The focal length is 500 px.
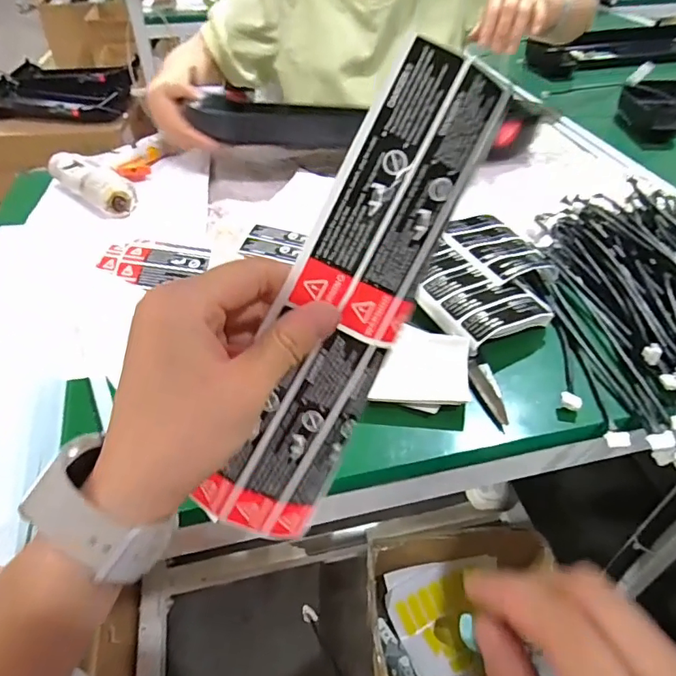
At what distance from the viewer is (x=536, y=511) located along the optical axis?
1.207 metres

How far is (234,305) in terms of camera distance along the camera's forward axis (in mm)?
208

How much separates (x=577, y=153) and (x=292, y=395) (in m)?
0.649

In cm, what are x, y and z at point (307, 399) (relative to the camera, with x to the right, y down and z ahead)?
(-1.5, 2.9, 24.0)

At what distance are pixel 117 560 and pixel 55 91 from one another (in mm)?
2081

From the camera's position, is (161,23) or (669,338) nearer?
(669,338)

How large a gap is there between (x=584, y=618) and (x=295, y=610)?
984mm

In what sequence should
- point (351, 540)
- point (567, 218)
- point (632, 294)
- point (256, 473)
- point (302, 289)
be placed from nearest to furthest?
point (302, 289)
point (256, 473)
point (632, 294)
point (567, 218)
point (351, 540)

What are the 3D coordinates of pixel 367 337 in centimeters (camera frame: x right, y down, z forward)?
(1.4, 0.0, 23.2)

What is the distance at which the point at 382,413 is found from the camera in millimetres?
386

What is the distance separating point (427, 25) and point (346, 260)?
2.748ft

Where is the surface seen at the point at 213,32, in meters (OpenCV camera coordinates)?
(-0.204, -0.498, 0.817)

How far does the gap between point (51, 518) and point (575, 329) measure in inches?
16.65

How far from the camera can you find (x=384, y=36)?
2.774 feet

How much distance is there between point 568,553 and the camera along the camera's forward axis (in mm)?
1145

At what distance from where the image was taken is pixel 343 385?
0.241m

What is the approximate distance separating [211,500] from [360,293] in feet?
0.438

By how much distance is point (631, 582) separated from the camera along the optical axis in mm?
726

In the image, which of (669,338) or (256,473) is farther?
(669,338)

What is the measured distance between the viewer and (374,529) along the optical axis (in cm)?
105.9

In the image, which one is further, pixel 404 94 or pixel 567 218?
pixel 567 218

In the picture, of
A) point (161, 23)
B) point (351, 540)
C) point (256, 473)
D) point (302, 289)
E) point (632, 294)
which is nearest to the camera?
point (302, 289)

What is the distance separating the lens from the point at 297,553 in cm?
103.2
